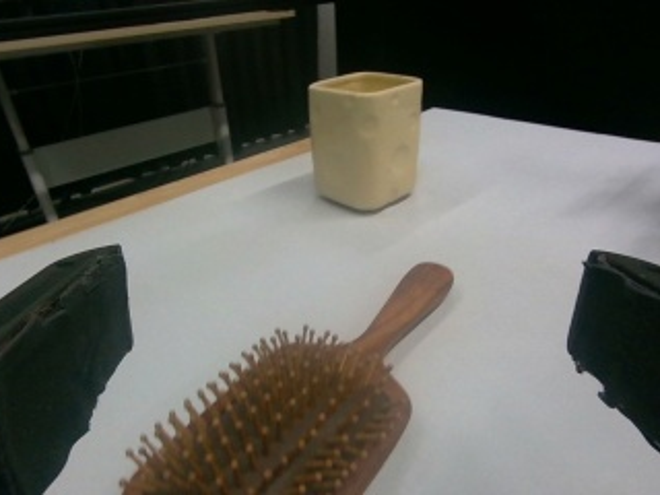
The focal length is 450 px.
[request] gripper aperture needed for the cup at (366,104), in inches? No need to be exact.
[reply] Approx. 4 inches.
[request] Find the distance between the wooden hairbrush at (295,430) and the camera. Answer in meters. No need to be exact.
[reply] Approx. 0.18 meters.
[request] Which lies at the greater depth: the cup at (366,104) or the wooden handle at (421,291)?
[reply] The cup.
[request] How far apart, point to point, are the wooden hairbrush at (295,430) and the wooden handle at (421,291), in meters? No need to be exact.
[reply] Approx. 0.14 meters.
